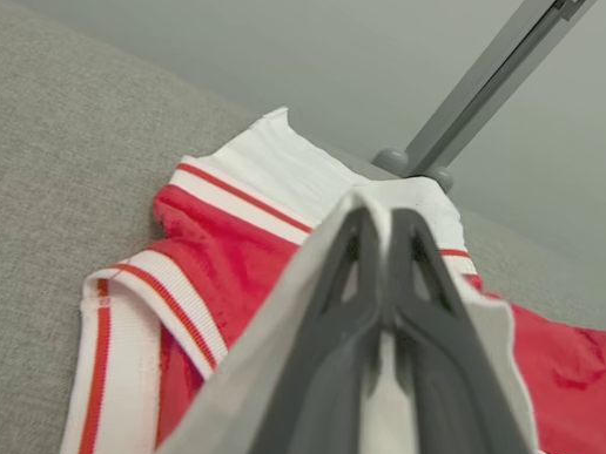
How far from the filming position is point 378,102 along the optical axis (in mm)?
601

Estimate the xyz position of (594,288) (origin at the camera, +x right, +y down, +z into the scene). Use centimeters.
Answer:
(20.9, 4.6, 40.4)

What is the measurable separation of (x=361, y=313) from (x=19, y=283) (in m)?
0.144

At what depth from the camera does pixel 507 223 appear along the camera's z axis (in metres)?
0.733

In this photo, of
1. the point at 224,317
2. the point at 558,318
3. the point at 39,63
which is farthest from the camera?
the point at 558,318

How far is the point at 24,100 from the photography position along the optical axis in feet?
0.827

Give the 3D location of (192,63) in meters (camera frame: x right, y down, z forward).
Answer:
(-0.109, -0.159, 0.571)

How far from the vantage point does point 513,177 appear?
68.0 cm

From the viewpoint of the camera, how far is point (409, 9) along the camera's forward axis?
20.69 inches

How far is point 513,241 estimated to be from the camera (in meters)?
0.390

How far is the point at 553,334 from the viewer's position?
294 mm

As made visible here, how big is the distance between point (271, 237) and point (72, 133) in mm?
93

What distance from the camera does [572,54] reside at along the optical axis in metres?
0.561

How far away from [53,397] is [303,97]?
0.462 m

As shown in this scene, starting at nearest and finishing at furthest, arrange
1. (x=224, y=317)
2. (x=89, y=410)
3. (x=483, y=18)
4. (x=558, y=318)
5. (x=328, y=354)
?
(x=328, y=354) → (x=89, y=410) → (x=224, y=317) → (x=558, y=318) → (x=483, y=18)

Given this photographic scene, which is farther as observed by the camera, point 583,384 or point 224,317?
point 583,384

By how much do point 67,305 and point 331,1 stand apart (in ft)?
1.353

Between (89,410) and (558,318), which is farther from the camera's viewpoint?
(558,318)

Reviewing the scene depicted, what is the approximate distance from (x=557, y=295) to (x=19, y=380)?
0.978ft

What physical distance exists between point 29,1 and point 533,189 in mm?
572

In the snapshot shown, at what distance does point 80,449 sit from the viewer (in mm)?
170

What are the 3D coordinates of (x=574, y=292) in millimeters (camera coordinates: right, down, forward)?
(180, 45, 376)

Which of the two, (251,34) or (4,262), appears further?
(251,34)
